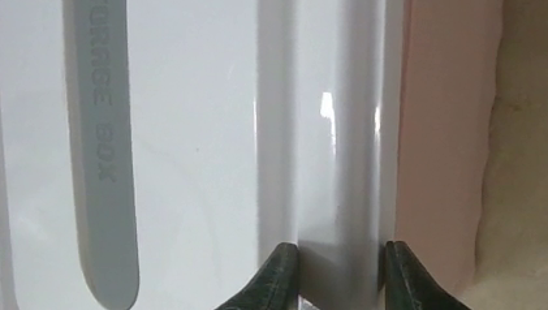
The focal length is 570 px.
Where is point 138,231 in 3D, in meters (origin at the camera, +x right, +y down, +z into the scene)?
(-0.047, 0.027, 0.206)

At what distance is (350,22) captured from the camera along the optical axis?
0.14 meters

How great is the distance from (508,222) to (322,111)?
170 millimetres

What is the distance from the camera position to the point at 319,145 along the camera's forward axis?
14.4cm

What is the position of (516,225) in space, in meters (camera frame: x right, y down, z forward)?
(0.120, 0.035, 0.266)

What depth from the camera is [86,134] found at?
22.2 centimetres

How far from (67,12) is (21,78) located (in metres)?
0.04

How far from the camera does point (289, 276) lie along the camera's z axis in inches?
4.59

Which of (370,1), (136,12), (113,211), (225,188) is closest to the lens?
(370,1)

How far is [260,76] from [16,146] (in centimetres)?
14.9

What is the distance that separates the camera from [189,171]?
0.18 meters

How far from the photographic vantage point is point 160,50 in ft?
0.62

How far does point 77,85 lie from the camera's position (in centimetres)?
22.3

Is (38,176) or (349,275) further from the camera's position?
(38,176)

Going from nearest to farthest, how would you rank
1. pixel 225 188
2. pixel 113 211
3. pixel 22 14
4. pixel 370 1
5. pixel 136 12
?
pixel 370 1
pixel 225 188
pixel 136 12
pixel 113 211
pixel 22 14

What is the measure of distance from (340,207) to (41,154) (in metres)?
0.15

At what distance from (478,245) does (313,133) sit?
17.3 cm

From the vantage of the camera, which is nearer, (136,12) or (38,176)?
(136,12)

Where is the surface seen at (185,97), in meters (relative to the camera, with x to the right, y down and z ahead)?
(-0.027, -0.018, 0.181)

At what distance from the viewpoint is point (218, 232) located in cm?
17.7

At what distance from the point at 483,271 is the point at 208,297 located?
161 mm

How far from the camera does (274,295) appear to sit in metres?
0.10

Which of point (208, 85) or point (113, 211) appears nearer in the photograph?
point (208, 85)
